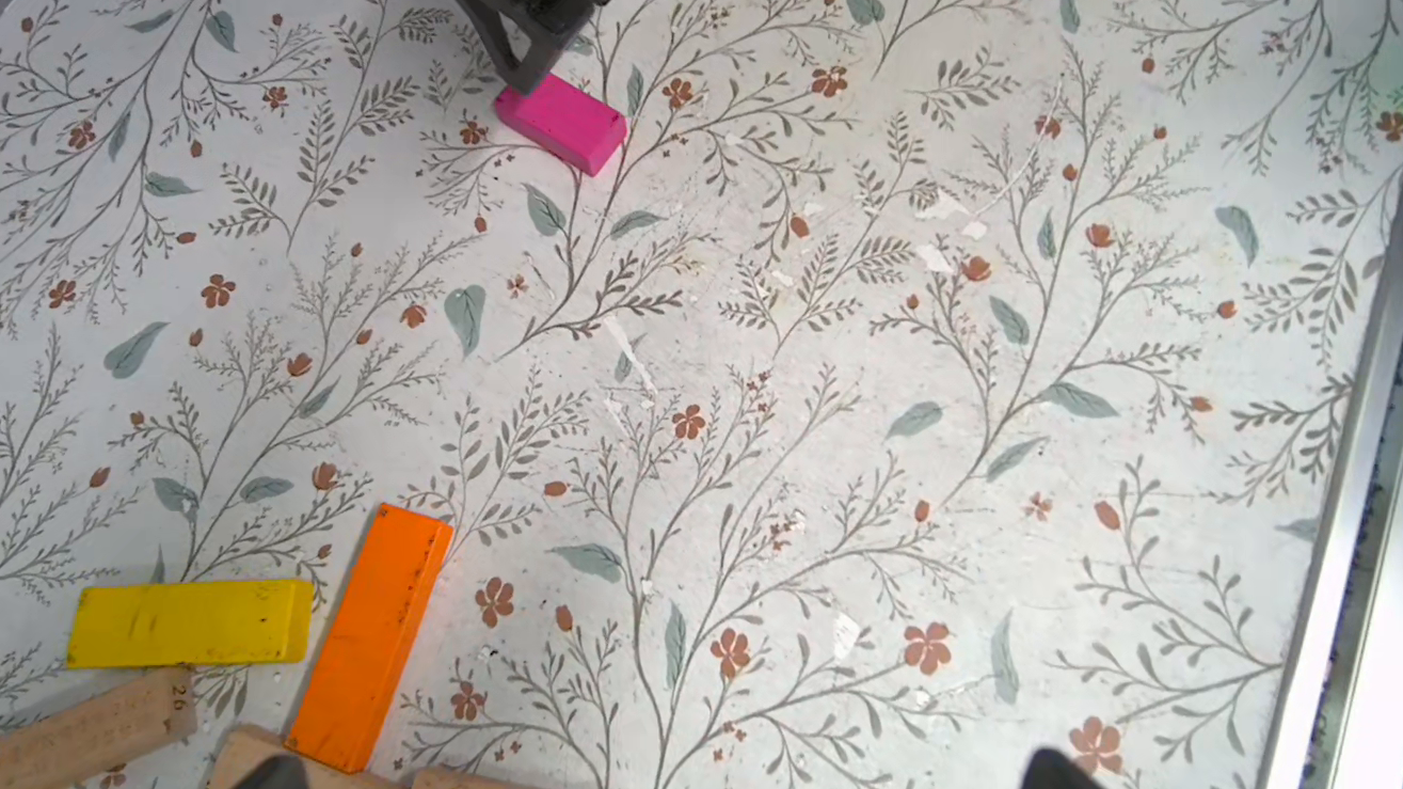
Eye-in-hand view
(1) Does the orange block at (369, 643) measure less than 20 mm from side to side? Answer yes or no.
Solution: No.
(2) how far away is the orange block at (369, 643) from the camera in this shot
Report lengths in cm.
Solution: About 27.3 cm.
